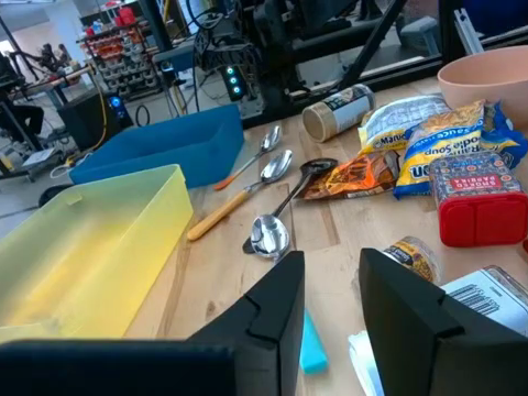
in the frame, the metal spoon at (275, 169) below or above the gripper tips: above
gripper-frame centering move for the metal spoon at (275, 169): 4.4cm to the left, 7.3cm down
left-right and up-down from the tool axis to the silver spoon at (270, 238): 4.0cm to the left, 10.2cm down
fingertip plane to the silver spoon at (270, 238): 22.9cm
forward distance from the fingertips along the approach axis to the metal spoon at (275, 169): 38.6cm
